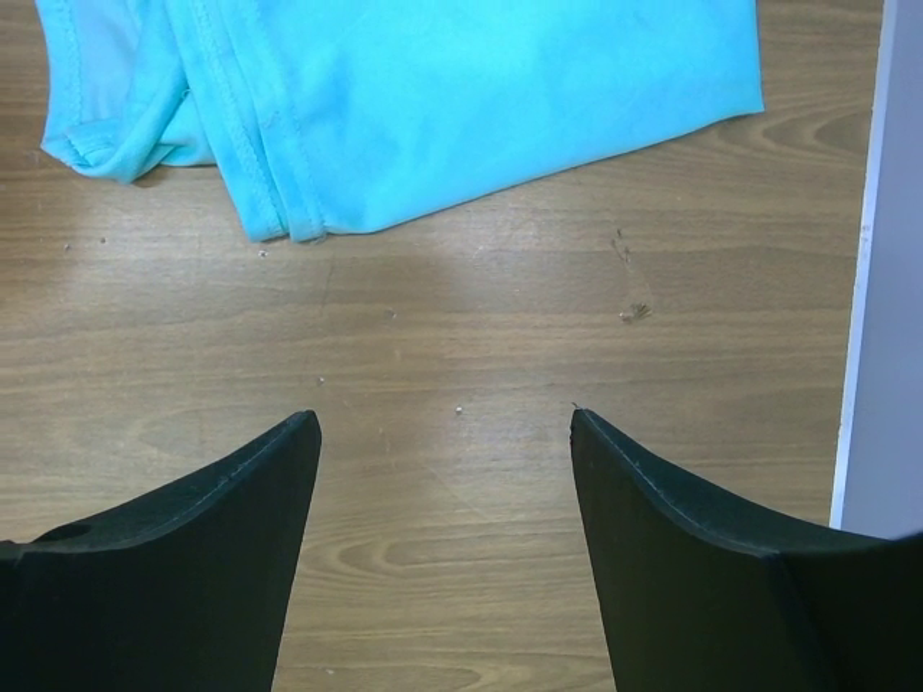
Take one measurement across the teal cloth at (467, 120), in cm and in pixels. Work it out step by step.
True size ≈ 30.6 cm
Edge pixels: (48, 120), (717, 120)
Apparent size = 717 − 48 = 669 px
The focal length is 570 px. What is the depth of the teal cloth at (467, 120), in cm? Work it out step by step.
Distance = focal length × true size / apparent size = 570 × 30.6 / 669 = 26.1 cm
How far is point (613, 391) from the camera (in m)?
0.295
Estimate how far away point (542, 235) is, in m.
0.281
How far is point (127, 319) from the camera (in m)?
0.271
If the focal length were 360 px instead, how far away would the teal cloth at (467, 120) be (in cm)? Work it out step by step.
Distance = focal length × true size / apparent size = 360 × 30.6 / 669 = 16.5 cm
